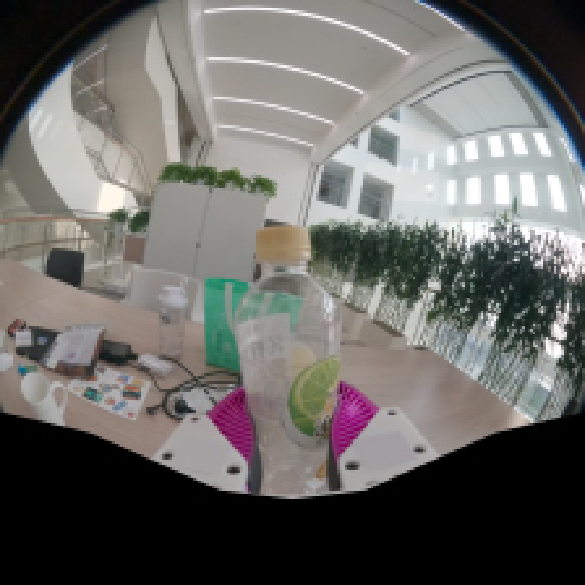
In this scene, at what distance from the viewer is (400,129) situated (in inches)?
175.13

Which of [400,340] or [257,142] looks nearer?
[400,340]

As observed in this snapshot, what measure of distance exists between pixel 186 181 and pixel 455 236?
11.104 feet

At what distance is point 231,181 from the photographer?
8.899 feet

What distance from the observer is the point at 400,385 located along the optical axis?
72.6 cm

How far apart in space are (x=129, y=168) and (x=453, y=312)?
6850 mm

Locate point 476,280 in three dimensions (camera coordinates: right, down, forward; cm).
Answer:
(184.3, -10.7, 172.4)

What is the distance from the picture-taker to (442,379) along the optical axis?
795mm

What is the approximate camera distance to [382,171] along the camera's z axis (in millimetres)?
5676

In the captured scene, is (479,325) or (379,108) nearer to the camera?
(479,325)

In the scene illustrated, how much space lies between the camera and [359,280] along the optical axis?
374.4 cm

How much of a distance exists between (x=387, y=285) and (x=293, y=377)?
3.224 metres

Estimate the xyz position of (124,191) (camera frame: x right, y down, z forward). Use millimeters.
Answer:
(-4169, -2460, 4040)

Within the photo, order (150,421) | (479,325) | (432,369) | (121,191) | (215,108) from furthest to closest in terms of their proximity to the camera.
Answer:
(215,108), (121,191), (479,325), (432,369), (150,421)

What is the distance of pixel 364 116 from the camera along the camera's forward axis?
13.897ft

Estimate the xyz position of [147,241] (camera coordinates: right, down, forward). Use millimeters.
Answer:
(-1911, -657, 2518)

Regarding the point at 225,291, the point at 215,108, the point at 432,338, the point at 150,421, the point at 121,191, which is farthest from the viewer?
the point at 215,108

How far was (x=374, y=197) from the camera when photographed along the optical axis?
241.75 inches

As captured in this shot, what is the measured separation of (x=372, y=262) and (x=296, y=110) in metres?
5.317

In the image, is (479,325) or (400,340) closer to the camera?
(479,325)

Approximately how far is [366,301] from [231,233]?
232.1cm

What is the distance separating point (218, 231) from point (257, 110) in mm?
5574

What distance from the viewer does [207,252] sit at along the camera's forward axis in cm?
273.9
